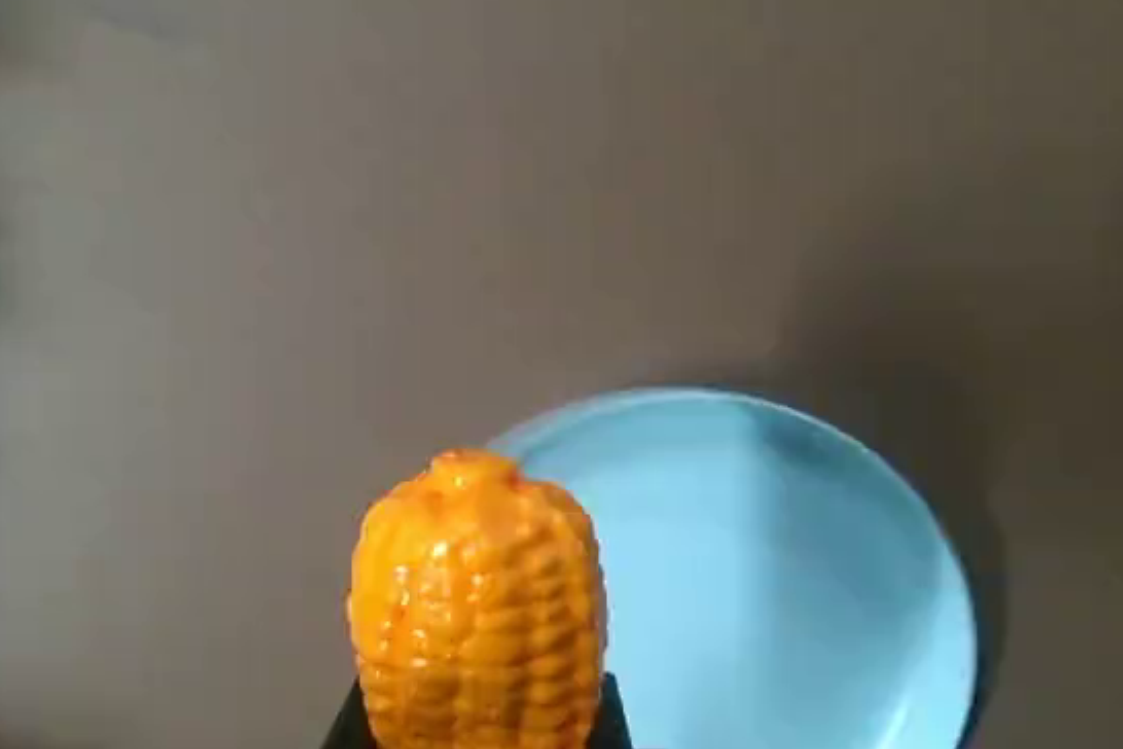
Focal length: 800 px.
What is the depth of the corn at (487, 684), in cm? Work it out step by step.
Actual span ≈ 3.6 cm
Edge pixels: (363, 684), (599, 684)
Apparent span = 599 - 363 = 236 px
Depth = focal length · actual span / apparent span = 800 · 3.6 / 236 = 12.2 cm
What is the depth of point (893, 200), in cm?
23.5
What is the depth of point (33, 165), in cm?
24.3
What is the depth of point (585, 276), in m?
0.24
